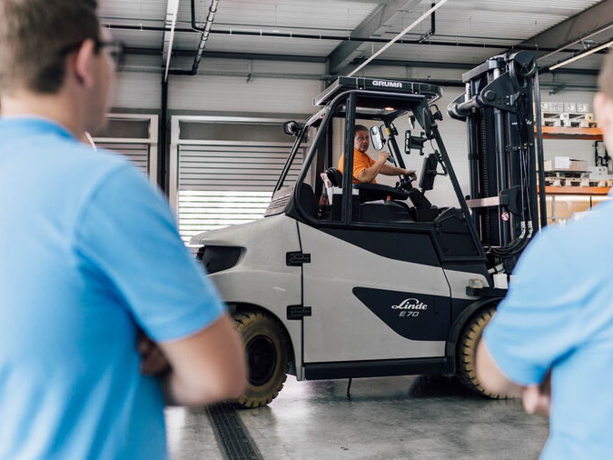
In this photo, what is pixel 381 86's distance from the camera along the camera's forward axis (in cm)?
645

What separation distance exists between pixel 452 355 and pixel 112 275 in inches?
225

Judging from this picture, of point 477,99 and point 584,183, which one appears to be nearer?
point 477,99

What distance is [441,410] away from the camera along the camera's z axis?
6215mm

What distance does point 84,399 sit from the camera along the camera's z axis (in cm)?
109

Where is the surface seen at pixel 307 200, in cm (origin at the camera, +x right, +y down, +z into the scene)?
(1, -25, 633)

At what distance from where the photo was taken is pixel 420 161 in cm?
1690

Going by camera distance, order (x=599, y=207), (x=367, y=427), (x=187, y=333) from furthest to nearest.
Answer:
(x=367, y=427) > (x=599, y=207) > (x=187, y=333)

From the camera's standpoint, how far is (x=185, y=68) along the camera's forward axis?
55.2ft

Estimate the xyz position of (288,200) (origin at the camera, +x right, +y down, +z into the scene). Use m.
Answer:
(-0.15, -0.25, 6.38)

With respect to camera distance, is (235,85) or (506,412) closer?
(506,412)

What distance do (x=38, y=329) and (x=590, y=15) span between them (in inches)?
592

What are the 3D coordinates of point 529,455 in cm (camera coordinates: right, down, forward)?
(147, 148, 483)

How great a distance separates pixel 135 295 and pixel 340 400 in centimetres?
591

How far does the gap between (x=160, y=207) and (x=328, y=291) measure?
5.22m

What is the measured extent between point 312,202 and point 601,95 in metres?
5.12

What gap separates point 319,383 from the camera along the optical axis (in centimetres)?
770

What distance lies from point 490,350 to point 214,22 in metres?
14.7

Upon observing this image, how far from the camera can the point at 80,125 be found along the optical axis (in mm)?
1192

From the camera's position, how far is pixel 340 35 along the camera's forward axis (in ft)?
50.7

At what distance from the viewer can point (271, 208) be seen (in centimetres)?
697

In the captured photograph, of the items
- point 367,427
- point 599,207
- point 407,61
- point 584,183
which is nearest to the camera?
point 599,207
